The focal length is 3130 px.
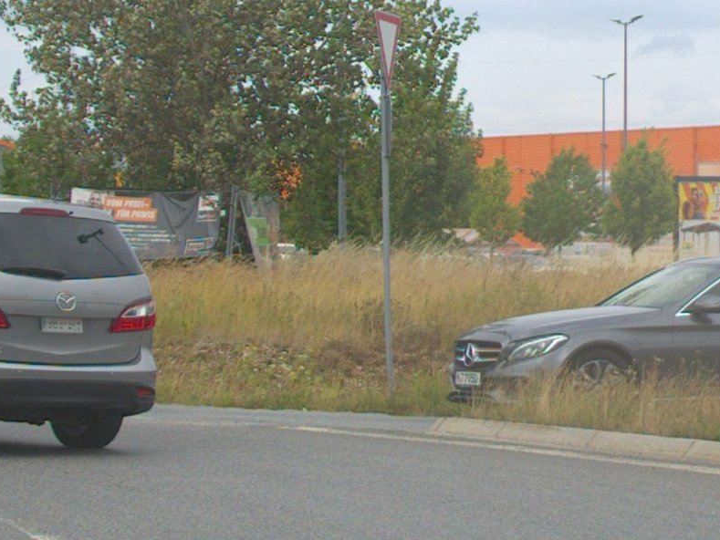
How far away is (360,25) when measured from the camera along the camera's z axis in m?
46.4

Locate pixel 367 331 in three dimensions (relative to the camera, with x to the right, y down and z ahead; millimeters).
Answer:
(74, 636, 32781)

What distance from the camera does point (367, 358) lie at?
106ft

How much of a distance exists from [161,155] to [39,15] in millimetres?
2856

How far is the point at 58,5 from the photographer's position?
45179 mm

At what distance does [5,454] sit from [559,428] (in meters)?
4.18

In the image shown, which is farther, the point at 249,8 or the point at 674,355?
the point at 249,8

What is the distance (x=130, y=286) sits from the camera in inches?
747

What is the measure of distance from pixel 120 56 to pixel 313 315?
11772 mm

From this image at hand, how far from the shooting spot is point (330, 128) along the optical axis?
45361mm

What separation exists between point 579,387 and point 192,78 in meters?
25.5

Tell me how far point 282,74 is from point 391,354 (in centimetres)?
1264

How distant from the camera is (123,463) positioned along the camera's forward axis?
63.7 ft

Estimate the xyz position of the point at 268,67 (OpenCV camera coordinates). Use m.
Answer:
(-1.32, -2.89, 45.20)

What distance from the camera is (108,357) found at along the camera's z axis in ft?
61.6

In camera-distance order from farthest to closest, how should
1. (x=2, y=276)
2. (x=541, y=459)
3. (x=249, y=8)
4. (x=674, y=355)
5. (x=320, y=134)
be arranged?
(x=320, y=134)
(x=249, y=8)
(x=674, y=355)
(x=541, y=459)
(x=2, y=276)

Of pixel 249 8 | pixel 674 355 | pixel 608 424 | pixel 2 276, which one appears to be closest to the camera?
pixel 2 276

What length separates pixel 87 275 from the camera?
61.4 feet

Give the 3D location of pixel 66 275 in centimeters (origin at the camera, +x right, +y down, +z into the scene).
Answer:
(-174, 4, 1862)

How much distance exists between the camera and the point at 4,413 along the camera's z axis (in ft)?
60.3

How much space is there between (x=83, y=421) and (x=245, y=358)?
485 inches

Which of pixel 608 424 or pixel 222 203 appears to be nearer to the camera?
pixel 608 424

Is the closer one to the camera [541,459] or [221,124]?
[541,459]
